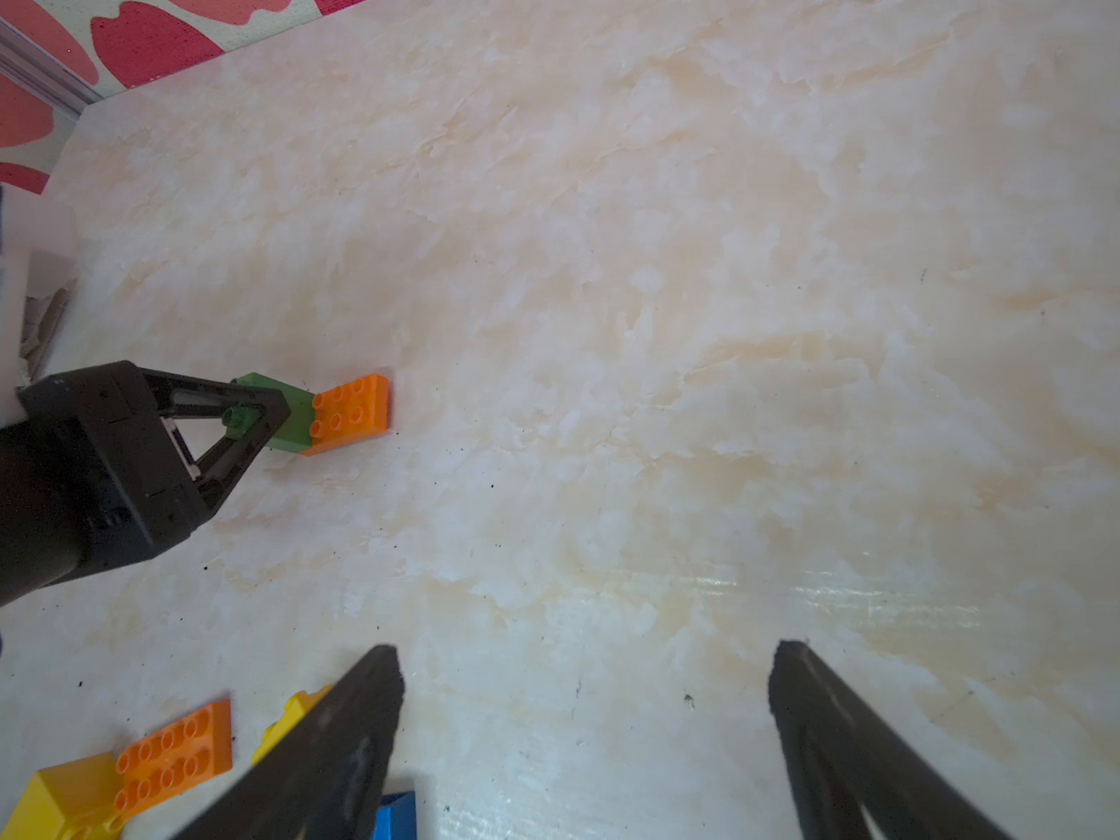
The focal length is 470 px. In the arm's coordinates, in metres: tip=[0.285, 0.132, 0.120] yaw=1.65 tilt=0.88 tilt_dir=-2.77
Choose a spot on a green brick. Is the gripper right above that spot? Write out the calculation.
Green brick: at (289, 425)
Spot straight below the gripper: (672, 638)
Offset right in the image ≈ -0.191 m
Offset up in the image ≈ 0.092 m
Image right, in the arm's axes = (cos(yaw), sin(yaw)) = (cos(1.65), sin(1.65)) = (-0.079, 0.997)
Image up, in the arm's axes = (-sin(yaw), cos(yaw)) = (-0.997, -0.079)
Move = offset right × image right + offset up × image up = -0.191 × (-0.079, 0.997) + 0.092 × (-0.997, -0.079) = (-0.077, -0.198) m
New position = tip + move = (0.285, 0.132) + (-0.077, -0.198) = (0.208, -0.066) m
Distance to move = √((-0.077)² + (-0.198)²) = 0.212 m
Lined up (within 0.02 m)? 0.212 ≥ 0.02, so no
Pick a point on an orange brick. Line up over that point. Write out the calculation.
Orange brick: at (352, 414)
Spot straight below the gripper: (672, 638)
Offset right in the image ≈ -0.171 m
Offset up in the image ≈ 0.104 m
Image right, in the arm's axes = (cos(yaw), sin(yaw)) = (cos(1.65), sin(1.65)) = (-0.079, 0.997)
Image up, in the arm's axes = (-sin(yaw), cos(yaw)) = (-0.997, -0.079)
Move = offset right × image right + offset up × image up = -0.171 × (-0.079, 0.997) + 0.104 × (-0.997, -0.079) = (-0.090, -0.179) m
New position = tip + move = (0.285, 0.132) + (-0.090, -0.179) = (0.195, -0.047) m
Distance to move = √((-0.090)² + (-0.179)²) = 0.200 m
Already lined up (within 0.02 m)? 0.200 ≥ 0.02, so no
